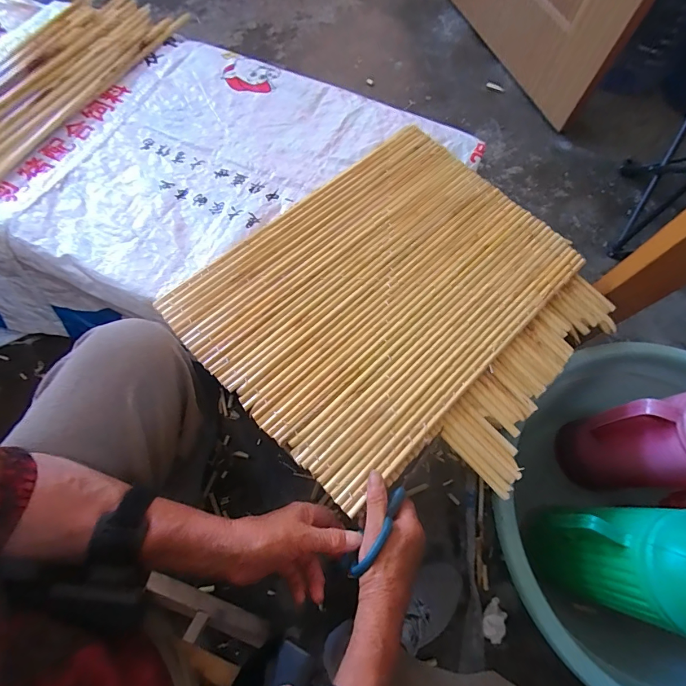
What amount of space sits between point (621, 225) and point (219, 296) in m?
0.947

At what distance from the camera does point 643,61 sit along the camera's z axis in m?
0.964

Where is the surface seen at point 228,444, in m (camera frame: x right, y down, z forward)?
(-0.207, 0.185, 0.699)

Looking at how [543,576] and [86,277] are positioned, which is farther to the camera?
[543,576]

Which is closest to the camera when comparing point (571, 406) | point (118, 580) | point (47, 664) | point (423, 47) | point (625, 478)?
point (47, 664)

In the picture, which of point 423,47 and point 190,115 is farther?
point 423,47

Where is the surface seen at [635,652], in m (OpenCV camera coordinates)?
(0.441, 0.466, 0.580)

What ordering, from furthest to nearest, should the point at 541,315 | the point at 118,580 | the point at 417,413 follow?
the point at 541,315 > the point at 417,413 > the point at 118,580

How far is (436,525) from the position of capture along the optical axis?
665 millimetres

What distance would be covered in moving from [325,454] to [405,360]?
0.462ft

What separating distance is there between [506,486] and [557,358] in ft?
0.555

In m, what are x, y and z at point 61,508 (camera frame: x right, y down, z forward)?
(-0.209, 0.123, 0.286)

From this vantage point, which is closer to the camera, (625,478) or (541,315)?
(541,315)

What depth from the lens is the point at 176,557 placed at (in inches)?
11.98

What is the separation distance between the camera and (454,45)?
1101 millimetres

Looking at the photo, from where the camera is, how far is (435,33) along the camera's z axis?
3.679 ft

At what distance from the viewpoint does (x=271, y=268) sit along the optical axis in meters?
0.474

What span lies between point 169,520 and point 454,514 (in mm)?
522

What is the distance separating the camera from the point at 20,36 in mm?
650

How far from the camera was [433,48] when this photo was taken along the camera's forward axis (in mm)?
1097

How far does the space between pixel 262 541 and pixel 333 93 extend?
64.5 centimetres

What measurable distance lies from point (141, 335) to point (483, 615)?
0.648 meters

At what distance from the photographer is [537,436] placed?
74.9 centimetres
